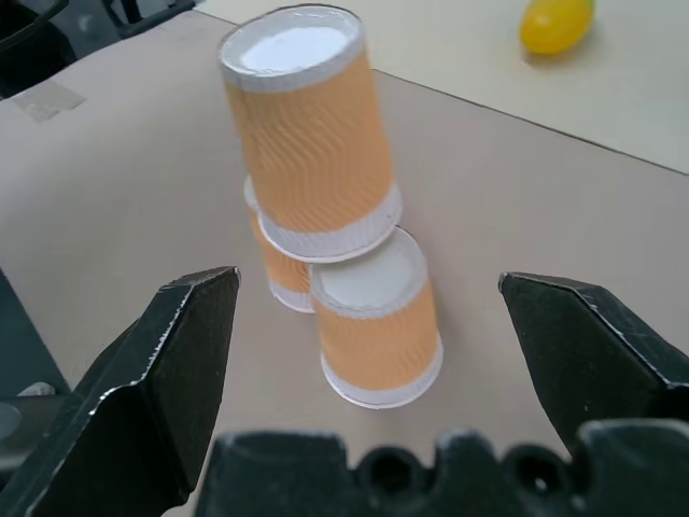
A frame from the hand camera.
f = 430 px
What is the distance between the surface at x=354, y=66 and the surface at x=250, y=130, measured point to point? I need it in inches. Tell me briefly. Straight line: 1.7in.
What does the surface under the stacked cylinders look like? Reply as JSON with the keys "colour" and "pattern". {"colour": "beige", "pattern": "plain"}
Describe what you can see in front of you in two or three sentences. Three paper-wrapped cylinders, orange-tan with white ends, are stacked on a pale surface, with one resting on top of the other two. A shiny yellow rounded object sits further back near the top right. The black jaws of your gripper are open on either side in the foreground.
what's the real distance the point near x=328, y=260 to the surface at x=556, y=129
I need it in inches. Tell me briefly. About 12.5in apart.
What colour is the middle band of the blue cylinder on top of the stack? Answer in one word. Orange
